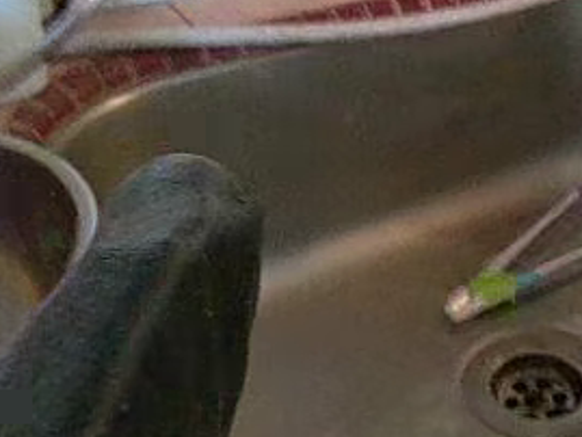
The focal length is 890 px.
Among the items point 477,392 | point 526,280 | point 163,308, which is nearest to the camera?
point 163,308

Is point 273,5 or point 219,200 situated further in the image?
point 273,5

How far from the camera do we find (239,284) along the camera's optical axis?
9.6cm

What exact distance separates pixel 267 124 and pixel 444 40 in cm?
11.4

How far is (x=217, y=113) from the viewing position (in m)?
0.461

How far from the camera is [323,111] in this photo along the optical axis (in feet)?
1.590

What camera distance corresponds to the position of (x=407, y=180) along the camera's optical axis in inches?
20.85

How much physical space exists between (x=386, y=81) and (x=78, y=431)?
0.442m

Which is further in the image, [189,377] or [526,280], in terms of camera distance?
[526,280]

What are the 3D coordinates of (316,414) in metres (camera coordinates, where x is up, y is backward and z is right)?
(-0.099, -0.452, 0.014)

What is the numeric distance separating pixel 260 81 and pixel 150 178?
37.2 centimetres

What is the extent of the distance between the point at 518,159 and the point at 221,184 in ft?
1.593

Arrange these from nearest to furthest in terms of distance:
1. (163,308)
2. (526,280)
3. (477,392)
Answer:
(163,308)
(477,392)
(526,280)

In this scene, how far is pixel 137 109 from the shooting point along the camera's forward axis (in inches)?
17.26

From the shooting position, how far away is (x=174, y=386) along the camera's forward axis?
77 mm

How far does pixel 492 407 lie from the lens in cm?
44.7

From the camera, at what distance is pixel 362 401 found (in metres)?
0.457

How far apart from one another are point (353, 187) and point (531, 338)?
0.443 feet

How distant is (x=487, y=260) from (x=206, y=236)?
1.515 feet

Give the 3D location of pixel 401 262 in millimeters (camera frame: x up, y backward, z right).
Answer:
(-27, -532, 67)

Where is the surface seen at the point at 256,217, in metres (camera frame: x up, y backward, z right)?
(0.000, -0.101, -0.004)

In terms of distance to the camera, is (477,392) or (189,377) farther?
(477,392)

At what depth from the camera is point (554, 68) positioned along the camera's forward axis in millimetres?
533
